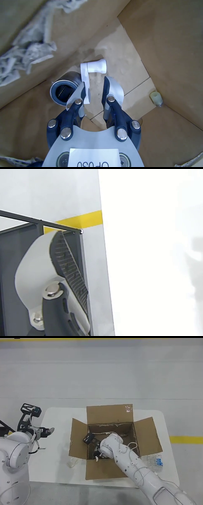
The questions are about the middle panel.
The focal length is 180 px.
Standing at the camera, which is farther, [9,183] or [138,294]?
[9,183]

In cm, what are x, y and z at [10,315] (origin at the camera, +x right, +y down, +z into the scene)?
(-47.6, 33.6, 113.0)

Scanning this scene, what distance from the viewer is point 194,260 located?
1.328 ft

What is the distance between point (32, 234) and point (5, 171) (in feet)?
3.309

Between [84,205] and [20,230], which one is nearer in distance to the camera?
[20,230]

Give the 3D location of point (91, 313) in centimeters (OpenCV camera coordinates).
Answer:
(-5.8, 38.5, 123.5)

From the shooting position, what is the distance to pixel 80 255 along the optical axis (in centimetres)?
126.8

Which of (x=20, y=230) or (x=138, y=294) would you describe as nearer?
(x=138, y=294)

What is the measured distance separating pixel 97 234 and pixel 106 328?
1.950 ft

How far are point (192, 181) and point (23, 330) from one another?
1.077m

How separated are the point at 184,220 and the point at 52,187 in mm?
1256

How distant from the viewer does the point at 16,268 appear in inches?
44.10

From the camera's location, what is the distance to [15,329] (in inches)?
43.52

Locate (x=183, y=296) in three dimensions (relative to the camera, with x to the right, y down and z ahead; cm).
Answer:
(19.2, 10.8, 41.3)

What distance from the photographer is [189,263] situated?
41.0cm

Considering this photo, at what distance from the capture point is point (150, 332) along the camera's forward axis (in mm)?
448

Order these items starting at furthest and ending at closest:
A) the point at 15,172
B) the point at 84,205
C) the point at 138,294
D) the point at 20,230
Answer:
the point at 15,172
the point at 84,205
the point at 20,230
the point at 138,294

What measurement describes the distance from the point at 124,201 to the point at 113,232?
0.092 m

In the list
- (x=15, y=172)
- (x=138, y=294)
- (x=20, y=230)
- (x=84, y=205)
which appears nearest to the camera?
(x=138, y=294)

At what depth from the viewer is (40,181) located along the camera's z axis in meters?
1.533

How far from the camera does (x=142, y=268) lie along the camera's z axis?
1.532 ft

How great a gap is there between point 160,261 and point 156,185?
200 millimetres

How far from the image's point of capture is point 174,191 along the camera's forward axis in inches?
17.13
